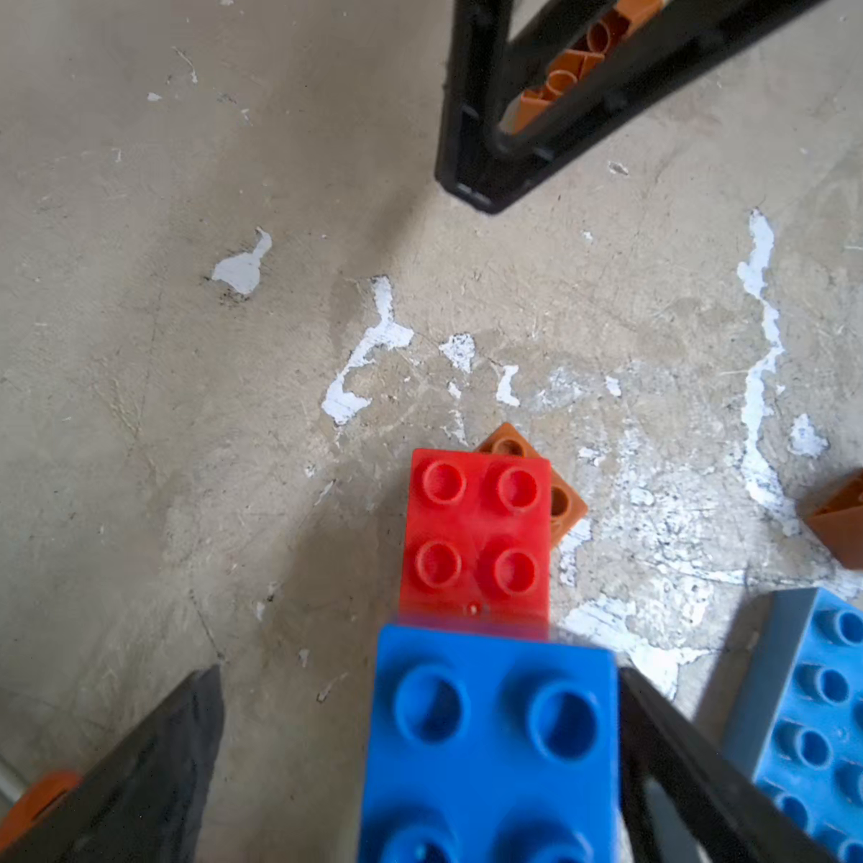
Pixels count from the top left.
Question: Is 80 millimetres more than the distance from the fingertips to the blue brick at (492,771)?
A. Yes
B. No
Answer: A

